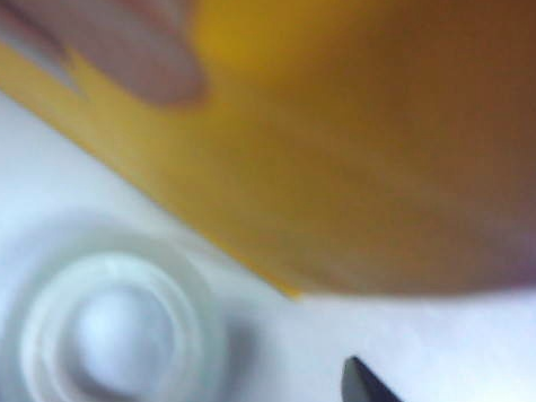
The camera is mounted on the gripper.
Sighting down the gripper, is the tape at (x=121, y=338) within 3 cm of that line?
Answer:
yes
